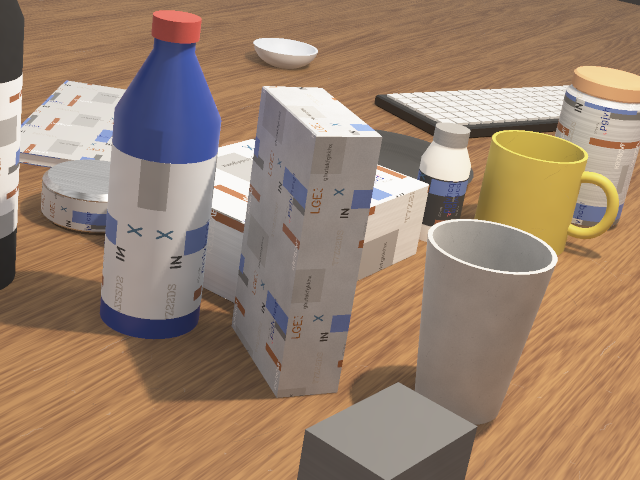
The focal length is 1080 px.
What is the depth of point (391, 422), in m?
0.553
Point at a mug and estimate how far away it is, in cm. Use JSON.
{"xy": [540, 187], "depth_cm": 91.9}
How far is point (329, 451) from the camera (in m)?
0.528
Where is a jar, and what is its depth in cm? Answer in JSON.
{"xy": [602, 134], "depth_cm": 98.5}
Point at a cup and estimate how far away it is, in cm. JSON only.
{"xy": [477, 312], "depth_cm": 63.8}
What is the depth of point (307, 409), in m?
0.669
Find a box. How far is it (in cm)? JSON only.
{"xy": [303, 237], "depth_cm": 63.1}
